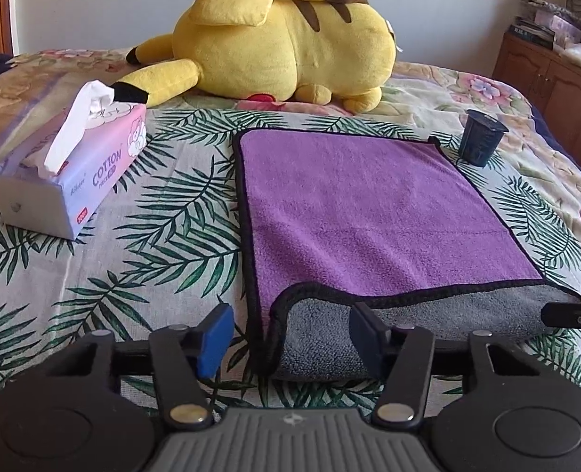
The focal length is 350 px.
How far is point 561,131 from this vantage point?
3.735 feet

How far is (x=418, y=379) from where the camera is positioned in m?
0.071

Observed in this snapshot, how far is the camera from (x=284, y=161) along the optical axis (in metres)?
0.354

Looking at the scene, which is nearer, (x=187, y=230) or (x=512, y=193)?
(x=187, y=230)

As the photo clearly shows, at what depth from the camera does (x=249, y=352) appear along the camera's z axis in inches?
7.72

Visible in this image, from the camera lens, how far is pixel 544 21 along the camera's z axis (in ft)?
3.703

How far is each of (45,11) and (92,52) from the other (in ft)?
3.212

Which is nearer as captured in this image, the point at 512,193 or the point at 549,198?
the point at 512,193

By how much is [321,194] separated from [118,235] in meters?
0.181

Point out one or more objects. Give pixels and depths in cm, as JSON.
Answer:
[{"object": "dark cup", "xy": [480, 137], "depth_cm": 41.9}, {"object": "bedspread", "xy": [160, 234], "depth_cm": 25.6}, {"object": "tissue box", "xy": [70, 177], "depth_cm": 21.3}, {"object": "yellow plush toy", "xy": [282, 41], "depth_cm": 48.5}, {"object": "towel", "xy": [367, 205], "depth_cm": 31.6}]

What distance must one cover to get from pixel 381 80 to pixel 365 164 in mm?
270

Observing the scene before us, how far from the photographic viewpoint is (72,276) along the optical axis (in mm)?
211

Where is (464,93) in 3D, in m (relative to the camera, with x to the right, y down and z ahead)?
(0.462, -0.376, 0.791)

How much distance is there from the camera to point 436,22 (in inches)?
53.49

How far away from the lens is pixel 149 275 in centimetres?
22.3

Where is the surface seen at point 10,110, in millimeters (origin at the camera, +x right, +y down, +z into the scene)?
(-425, -187, 378)

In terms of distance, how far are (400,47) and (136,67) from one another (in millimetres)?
1320

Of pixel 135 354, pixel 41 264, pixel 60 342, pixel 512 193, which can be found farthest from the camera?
pixel 512 193
